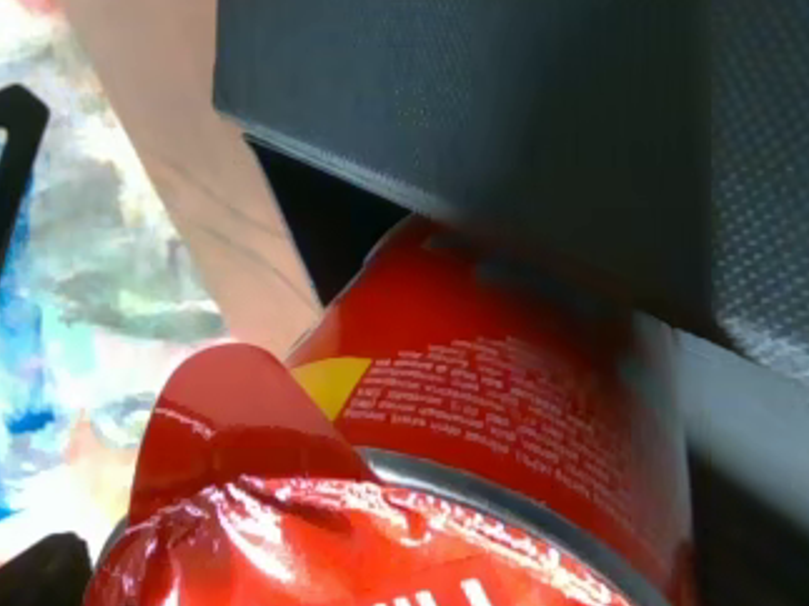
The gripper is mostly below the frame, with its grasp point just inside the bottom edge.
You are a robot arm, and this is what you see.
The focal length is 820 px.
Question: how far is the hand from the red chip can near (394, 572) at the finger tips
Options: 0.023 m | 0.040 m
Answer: 0.023 m

